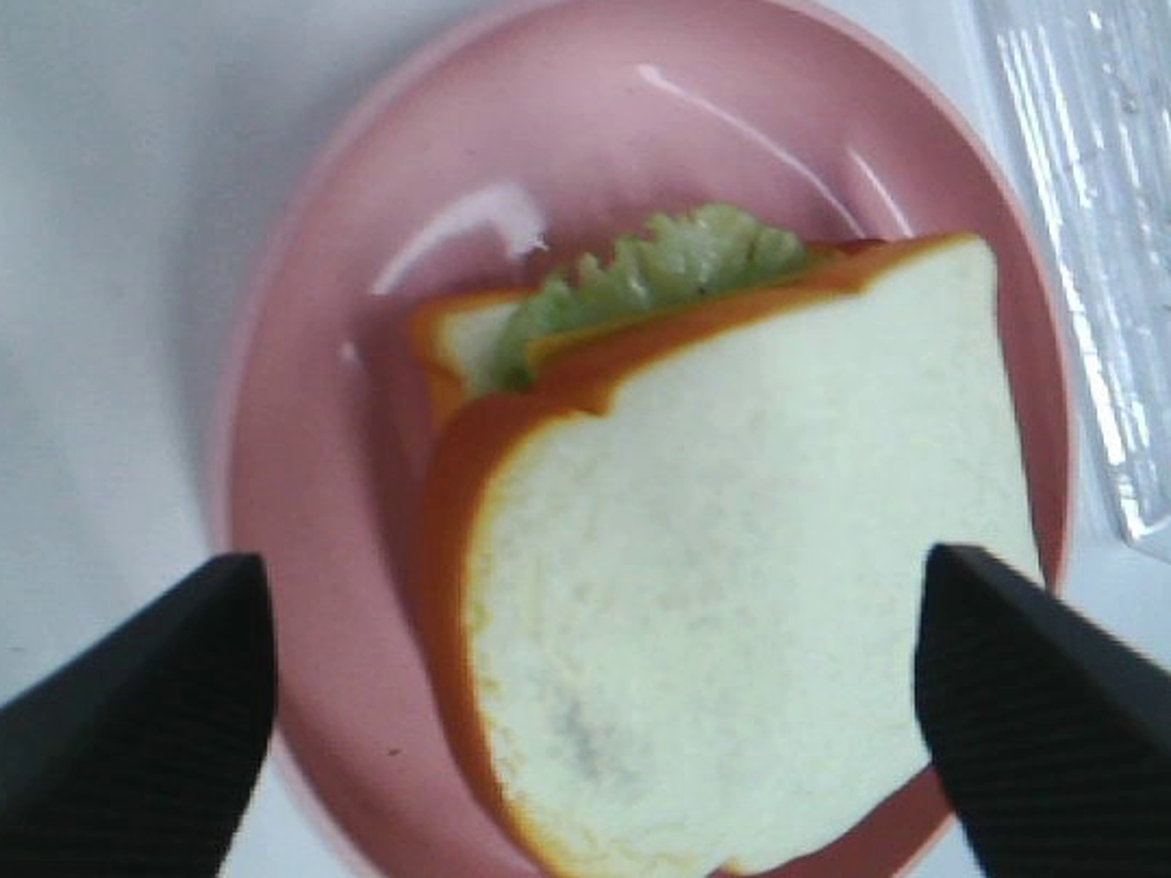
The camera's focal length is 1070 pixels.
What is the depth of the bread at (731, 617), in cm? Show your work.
True size ≈ 10.8 cm
Opposite edges: (691, 308), (764, 871)
Size in the image = √((764 - 691)² + (871 - 308)²) = 568 px
Depth = focal length · true size / size in the image = 1070 · 10.8 / 568 = 20.3 cm
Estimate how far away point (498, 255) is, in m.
0.229
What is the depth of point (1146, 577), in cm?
33.6
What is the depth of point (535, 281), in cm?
23.3
